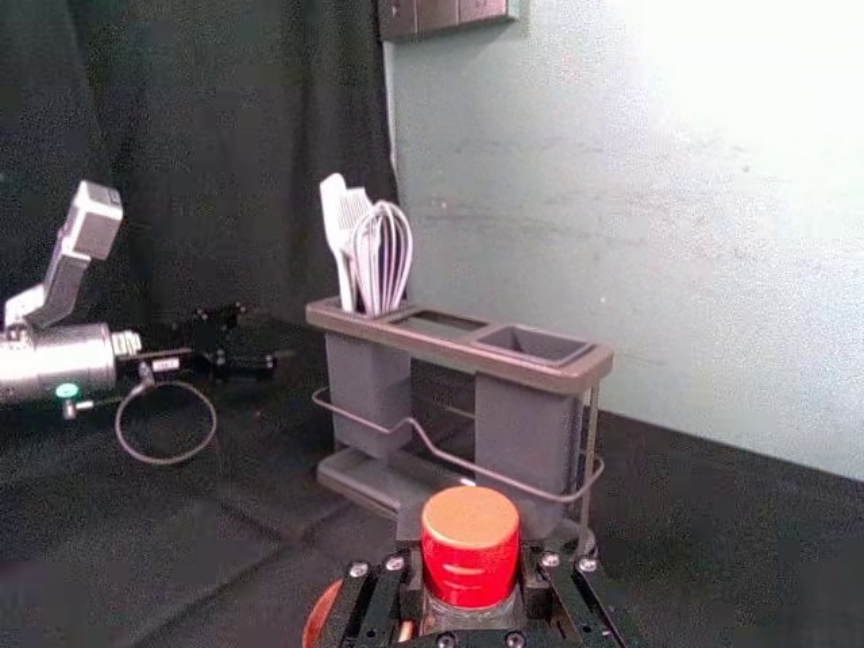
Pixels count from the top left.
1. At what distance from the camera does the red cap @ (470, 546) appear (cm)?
12.1
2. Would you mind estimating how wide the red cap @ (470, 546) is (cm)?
2.4
